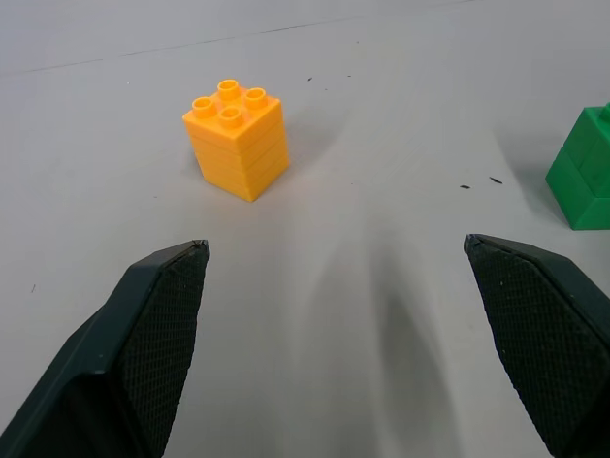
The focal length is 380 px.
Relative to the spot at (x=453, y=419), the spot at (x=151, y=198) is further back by 67 millimeters.
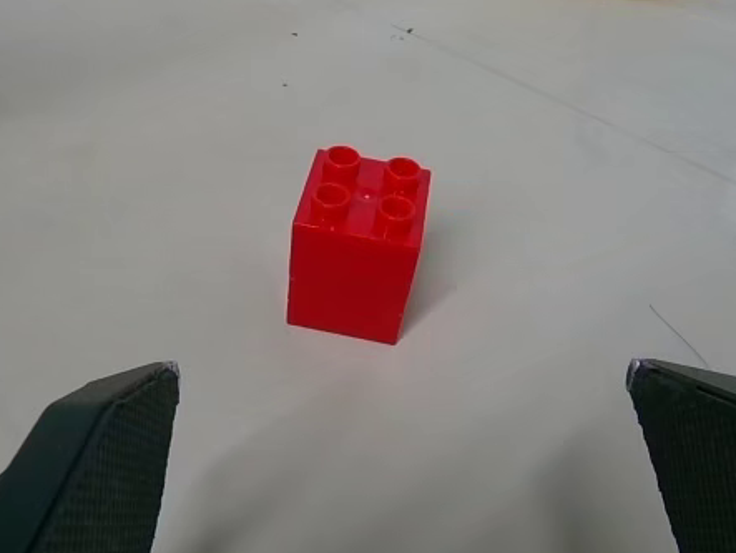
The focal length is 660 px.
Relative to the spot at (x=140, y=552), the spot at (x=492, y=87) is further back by 206 millimeters.
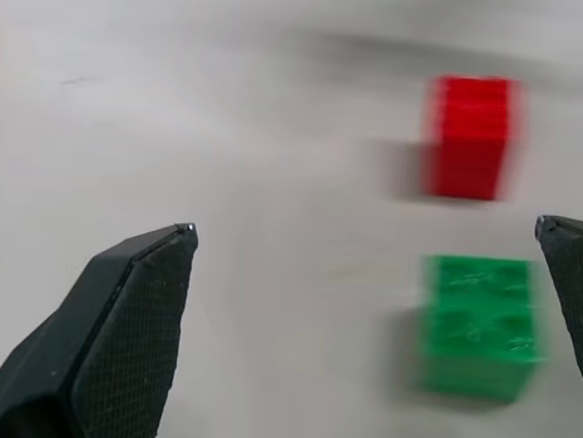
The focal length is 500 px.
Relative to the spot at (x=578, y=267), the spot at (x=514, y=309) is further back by 57 millimeters.
